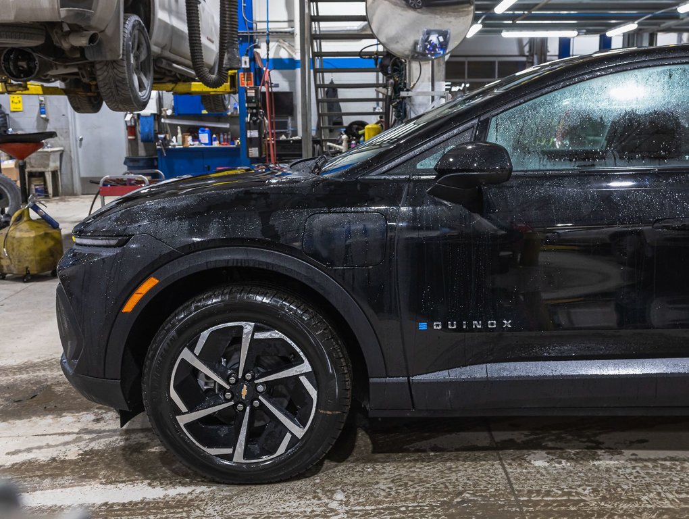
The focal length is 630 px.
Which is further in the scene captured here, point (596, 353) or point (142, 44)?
point (142, 44)

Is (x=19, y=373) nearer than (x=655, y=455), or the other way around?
(x=655, y=455)

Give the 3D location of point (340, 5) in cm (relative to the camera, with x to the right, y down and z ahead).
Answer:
(-9, -629, 1564)

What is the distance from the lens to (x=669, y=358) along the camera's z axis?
2.26 m

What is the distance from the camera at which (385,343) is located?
2.26 metres

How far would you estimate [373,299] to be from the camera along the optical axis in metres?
2.23

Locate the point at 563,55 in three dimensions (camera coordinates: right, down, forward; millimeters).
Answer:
(5402, -5036, 15594)

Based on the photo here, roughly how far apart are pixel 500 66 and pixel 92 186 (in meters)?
10.8

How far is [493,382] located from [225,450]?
1014 mm

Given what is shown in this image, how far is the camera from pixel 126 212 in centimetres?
237

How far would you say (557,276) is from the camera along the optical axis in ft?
7.23

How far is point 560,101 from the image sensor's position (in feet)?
7.60

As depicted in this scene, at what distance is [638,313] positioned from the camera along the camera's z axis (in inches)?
87.3

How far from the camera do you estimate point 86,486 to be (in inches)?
97.4

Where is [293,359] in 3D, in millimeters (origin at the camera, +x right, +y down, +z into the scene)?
(-187, 368, 2322)

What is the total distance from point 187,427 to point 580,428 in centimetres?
174

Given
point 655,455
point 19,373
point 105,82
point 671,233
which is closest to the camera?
point 671,233

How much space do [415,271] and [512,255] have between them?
34cm

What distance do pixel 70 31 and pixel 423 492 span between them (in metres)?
4.57

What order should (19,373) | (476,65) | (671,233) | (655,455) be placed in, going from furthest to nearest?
(476,65) > (19,373) > (655,455) > (671,233)

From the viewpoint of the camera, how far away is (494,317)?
2.22 metres

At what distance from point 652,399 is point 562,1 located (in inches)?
394
